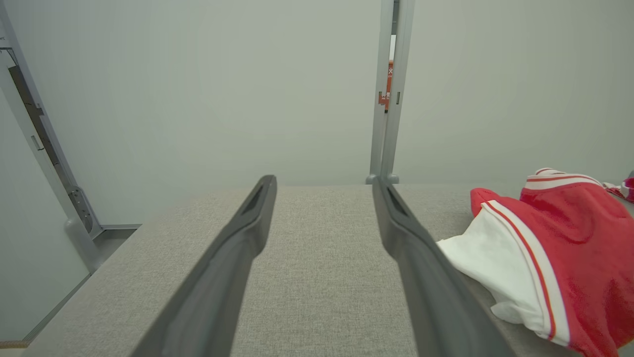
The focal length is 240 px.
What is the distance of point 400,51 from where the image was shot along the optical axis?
2.104ft

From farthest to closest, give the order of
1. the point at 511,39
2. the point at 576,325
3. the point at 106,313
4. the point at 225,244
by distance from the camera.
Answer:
the point at 511,39, the point at 106,313, the point at 576,325, the point at 225,244

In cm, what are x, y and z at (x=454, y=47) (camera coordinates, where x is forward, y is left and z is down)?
(63.6, -37.0, -33.2)

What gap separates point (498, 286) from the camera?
8.50 inches

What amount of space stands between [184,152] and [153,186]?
6.71 inches

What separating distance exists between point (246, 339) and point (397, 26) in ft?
2.369

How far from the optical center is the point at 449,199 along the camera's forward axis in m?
0.410

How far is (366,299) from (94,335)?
269 mm

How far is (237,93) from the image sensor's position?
2.199 ft

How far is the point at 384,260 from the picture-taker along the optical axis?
285 mm

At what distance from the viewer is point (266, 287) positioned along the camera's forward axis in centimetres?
26.0

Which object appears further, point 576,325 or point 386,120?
point 386,120

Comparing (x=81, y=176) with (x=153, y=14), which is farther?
(x=81, y=176)

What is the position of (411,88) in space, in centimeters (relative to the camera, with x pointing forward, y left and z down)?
(67.9, -26.9, -23.4)

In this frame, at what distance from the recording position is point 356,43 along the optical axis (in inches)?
24.74

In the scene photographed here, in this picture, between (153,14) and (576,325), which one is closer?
(576,325)

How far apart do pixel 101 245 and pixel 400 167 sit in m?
1.058

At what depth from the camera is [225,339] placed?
2.41 inches

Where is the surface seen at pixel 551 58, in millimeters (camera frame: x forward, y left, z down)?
(650, -666, -319)

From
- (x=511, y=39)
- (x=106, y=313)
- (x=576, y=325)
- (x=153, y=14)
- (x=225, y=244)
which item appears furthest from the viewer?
(x=511, y=39)

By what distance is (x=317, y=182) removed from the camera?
2.609 ft

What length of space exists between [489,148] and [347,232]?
0.683 m

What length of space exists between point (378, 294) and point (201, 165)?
679 millimetres
